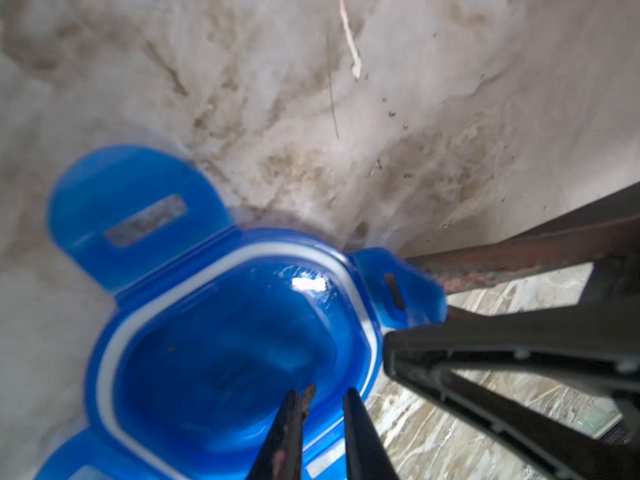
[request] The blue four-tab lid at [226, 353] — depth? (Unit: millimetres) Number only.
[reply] 80
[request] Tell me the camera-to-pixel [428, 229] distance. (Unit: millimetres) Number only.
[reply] 98
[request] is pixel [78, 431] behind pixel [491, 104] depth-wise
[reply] No.
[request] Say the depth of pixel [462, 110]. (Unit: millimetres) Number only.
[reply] 89
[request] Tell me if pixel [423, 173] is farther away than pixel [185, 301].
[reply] Yes.
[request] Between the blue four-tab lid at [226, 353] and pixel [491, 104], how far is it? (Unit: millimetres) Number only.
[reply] 116
